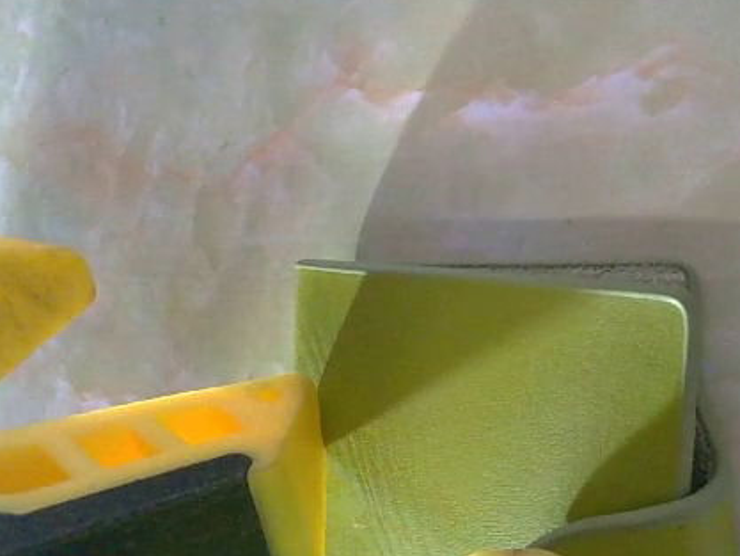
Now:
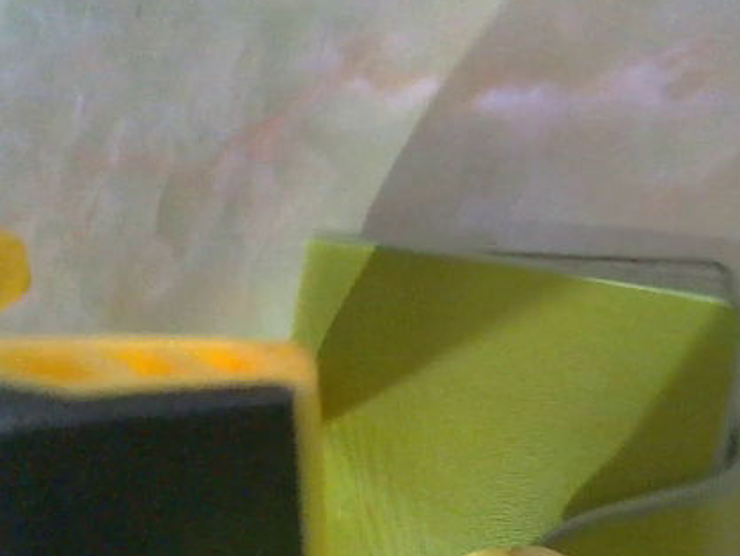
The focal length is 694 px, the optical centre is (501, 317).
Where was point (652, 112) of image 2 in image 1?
[631, 127]
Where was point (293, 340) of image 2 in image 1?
[295, 366]
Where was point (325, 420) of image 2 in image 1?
[328, 444]
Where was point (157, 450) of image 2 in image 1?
[102, 552]
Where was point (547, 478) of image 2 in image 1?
[521, 515]
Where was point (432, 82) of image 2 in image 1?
[419, 93]
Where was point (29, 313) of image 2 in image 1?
[103, 314]
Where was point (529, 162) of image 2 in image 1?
[512, 180]
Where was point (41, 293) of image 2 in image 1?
[110, 296]
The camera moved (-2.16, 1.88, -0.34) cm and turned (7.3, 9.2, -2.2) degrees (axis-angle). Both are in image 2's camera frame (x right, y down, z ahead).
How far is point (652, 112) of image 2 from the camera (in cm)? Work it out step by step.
Match in image 1: (631, 127)
Lens distortion: small
Without the rotation = (631, 127) rotated by (-7.3, -9.2, 2.2) degrees = (521, 225)
Shift in x = 521 - 652 = -131 px
Pixels from centre = 521 - 501 = 20 px
Depth = (focal length × move right - pixels from centre × move ahead) / shift = (694 × (-2.16) - 20 × (-0.34)) / (-131) = (-1499.04 - (-6.8)) / (-131) = -1492.24 / (-131) = 11.4 cm
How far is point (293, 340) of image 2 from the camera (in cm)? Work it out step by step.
Match in image 1: (295, 366)
Lens distortion: small
Without the rotation = (295, 366) rotated by (-7.3, -9.2, 2.2) degrees = (158, 452)
Shift in x = 158 - 293 = -135 px
Pixels from centre = 158 - 501 = -343 px
Depth = (focal length × move right - pixels from centre × move ahead) / shift = (694 × (-2.16) - (-343) × (-0.34)) / (-135) = (-1499.04 - 116.62) / (-135) = -1615.66 / (-135) = 12.0 cm
